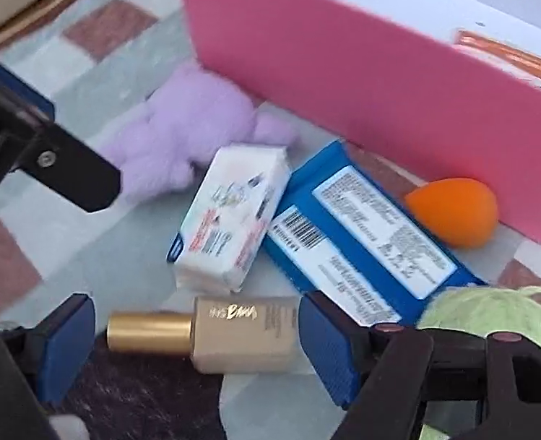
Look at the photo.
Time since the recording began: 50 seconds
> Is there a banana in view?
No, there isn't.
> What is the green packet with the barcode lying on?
The packet with the barcode is blue, not green, and it lies on a checkered surface.
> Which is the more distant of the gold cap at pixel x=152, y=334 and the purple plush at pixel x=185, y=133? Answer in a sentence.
The purple plush sits farther back.
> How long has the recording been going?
50 seconds
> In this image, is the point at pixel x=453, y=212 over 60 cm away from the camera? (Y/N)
N.
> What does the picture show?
A gripper is over a checkered surface with a bottle that has a gold cap, a small white box, a blue packet, a purple plush and other items beside a pink box.
